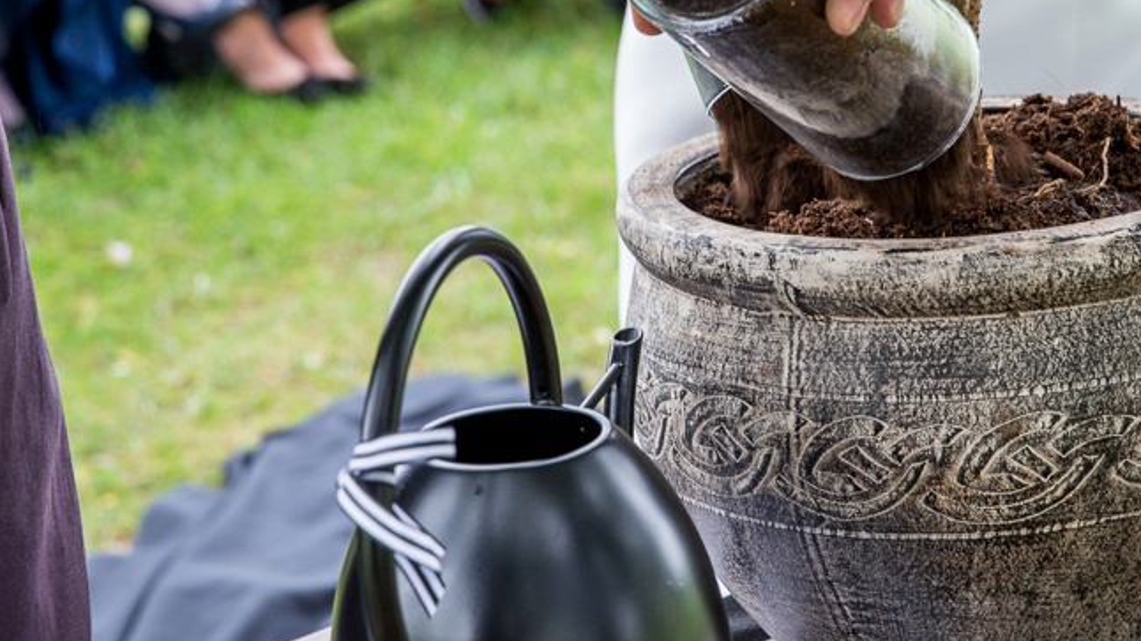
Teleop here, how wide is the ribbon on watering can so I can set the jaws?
0.05 m
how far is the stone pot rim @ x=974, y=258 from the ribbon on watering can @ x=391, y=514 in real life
0.34 m
